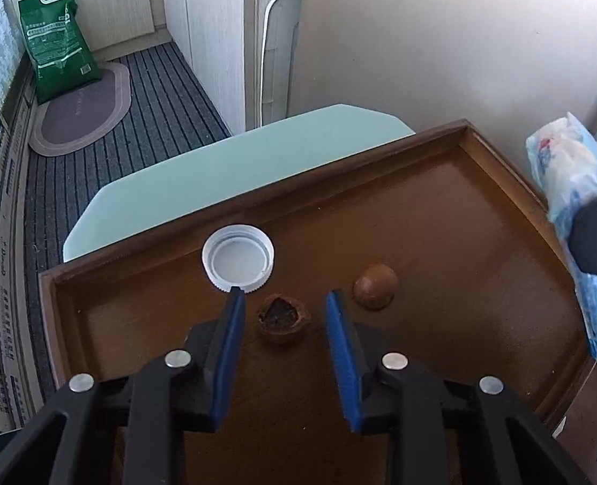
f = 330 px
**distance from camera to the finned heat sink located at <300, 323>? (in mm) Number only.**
Not in view.

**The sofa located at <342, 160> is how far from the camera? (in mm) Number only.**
Not in this picture.

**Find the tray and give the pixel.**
<395, 202>

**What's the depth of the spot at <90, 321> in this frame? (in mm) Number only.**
123

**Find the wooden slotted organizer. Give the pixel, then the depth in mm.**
Not in frame.

